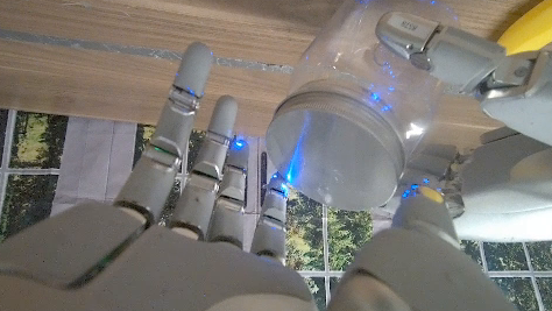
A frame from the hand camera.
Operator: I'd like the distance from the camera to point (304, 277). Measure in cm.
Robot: 55.7
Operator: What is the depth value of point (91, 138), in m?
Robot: 0.578
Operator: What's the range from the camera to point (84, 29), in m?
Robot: 0.335
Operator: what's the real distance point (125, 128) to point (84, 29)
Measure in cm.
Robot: 29.2
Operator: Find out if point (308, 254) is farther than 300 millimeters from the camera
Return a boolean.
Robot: True
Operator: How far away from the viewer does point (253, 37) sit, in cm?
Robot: 33.9
